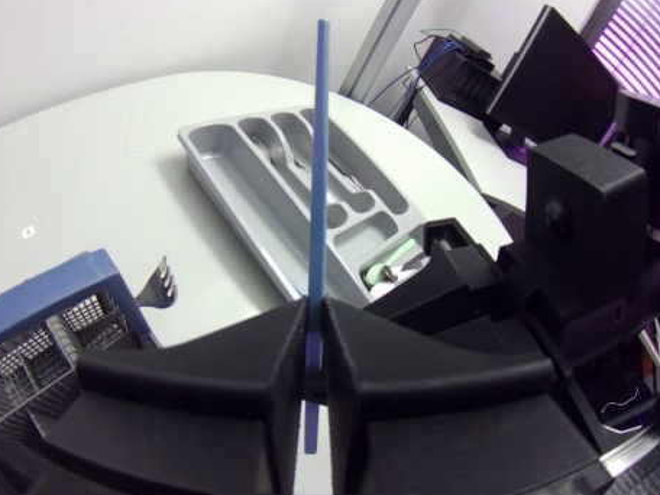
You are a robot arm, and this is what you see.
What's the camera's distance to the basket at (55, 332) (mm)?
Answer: about 171 millimetres
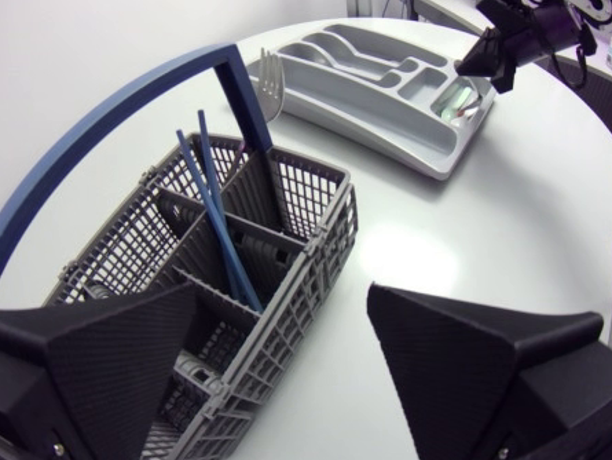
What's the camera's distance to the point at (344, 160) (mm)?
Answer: about 378 millimetres
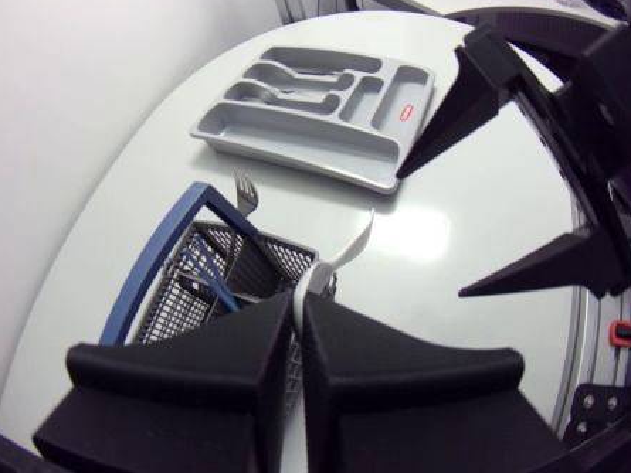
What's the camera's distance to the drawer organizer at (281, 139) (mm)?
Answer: about 521 millimetres
